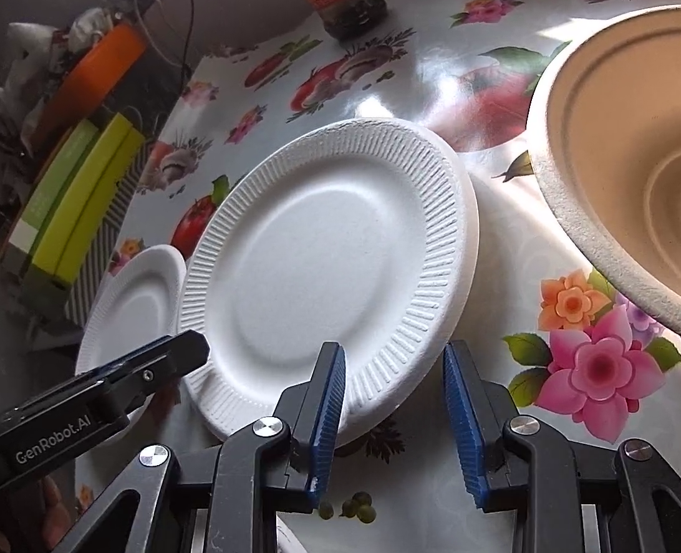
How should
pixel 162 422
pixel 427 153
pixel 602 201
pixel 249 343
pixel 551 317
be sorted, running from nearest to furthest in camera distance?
pixel 602 201 < pixel 551 317 < pixel 427 153 < pixel 249 343 < pixel 162 422

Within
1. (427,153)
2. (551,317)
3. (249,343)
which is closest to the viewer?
(551,317)

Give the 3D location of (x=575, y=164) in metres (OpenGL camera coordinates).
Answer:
(0.061, 0.029, -0.084)

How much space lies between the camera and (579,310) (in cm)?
10.6

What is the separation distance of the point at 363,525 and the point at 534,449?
81mm

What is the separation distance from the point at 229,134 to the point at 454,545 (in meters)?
0.39

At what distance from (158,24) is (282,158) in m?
0.56

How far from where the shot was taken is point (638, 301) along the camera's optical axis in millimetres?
54

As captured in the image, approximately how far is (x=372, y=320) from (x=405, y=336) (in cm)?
2.1

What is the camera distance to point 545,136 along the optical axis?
82 millimetres

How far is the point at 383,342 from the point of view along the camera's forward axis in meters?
0.14

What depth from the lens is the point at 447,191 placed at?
0.462 ft

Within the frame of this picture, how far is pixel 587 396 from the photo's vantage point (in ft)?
0.31

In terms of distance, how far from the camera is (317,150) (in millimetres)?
204

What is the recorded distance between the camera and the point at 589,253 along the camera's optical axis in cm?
6.4

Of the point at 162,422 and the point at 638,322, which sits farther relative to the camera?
the point at 162,422

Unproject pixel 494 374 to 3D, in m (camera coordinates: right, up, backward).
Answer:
(0.049, -0.033, -0.116)

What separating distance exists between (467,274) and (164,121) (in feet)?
2.17

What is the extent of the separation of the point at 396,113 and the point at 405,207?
84mm

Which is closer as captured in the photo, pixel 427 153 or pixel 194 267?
pixel 427 153

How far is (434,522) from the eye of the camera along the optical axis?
4.10 inches

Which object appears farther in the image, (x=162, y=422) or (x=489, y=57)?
(x=162, y=422)

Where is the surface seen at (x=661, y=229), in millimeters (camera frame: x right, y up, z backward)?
(103, 14, -91)
